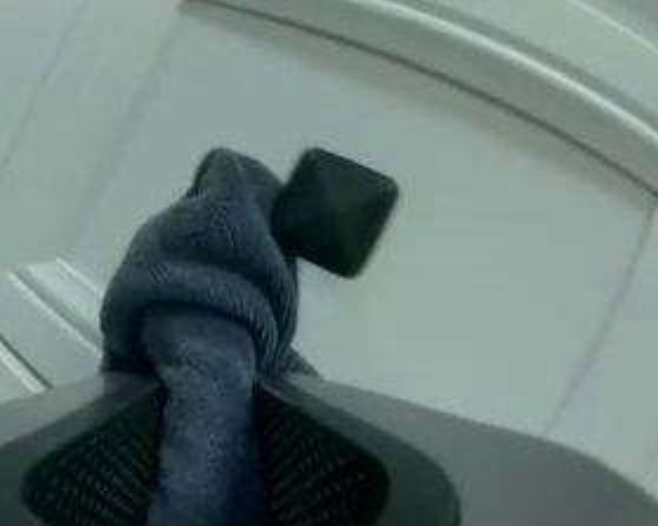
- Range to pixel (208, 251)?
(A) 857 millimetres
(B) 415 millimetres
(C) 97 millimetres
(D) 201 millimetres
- C
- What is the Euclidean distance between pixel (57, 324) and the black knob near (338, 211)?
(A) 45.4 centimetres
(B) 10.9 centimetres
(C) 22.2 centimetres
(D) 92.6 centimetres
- B
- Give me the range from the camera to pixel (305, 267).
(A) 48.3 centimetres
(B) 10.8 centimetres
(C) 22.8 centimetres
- B
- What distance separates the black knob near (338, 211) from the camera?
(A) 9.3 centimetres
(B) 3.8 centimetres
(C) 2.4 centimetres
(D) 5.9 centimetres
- A
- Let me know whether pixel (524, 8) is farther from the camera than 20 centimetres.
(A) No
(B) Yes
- A
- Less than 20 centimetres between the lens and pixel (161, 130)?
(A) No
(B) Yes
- B
